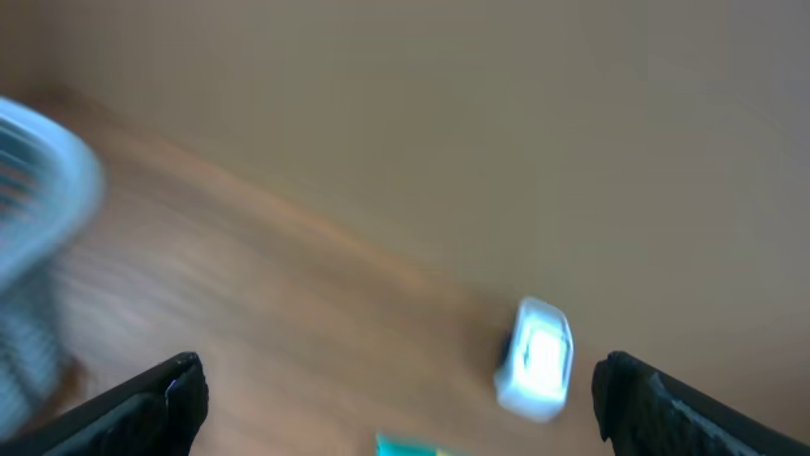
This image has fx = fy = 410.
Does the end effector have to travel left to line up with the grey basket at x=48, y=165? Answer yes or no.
Yes
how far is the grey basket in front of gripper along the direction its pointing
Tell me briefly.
0.178 m forward.
